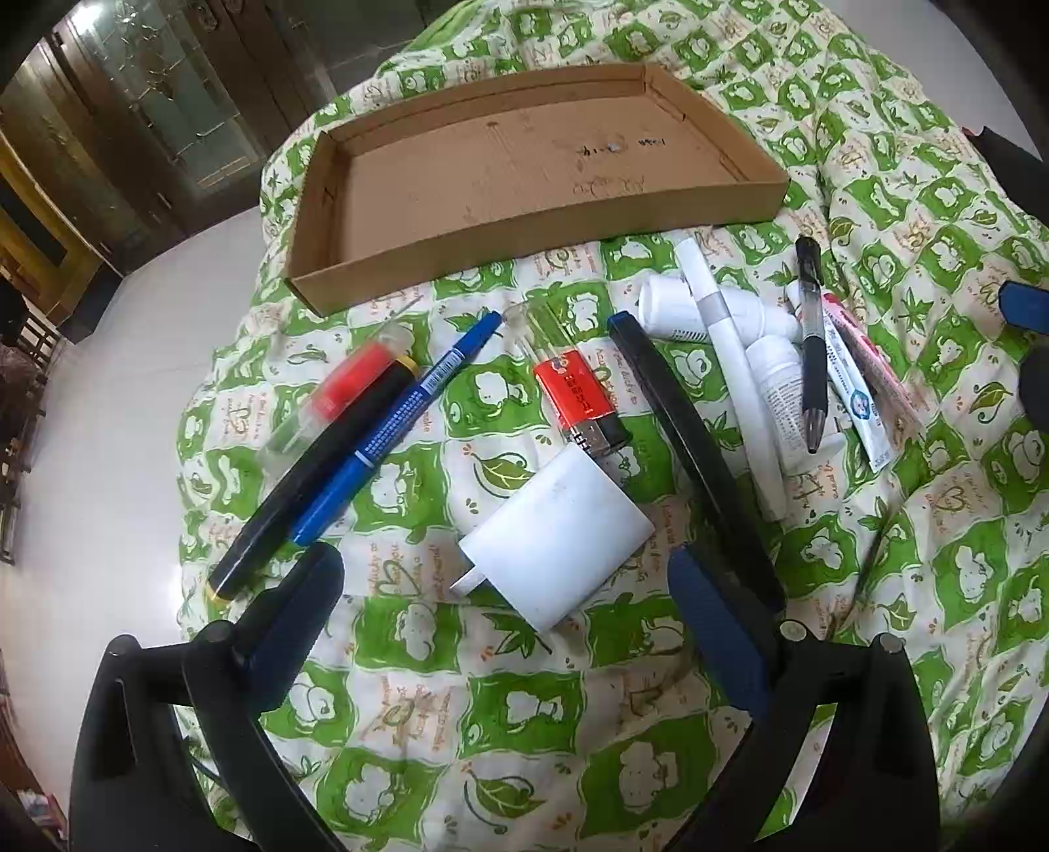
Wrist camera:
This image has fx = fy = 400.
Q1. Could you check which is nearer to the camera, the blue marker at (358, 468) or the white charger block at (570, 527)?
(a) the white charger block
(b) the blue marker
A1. (a)

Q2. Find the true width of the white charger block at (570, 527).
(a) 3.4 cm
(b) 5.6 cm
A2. (b)

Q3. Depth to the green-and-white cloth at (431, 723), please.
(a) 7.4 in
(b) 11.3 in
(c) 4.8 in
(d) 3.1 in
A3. (c)

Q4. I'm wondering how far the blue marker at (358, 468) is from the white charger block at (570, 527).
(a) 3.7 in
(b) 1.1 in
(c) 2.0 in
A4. (a)

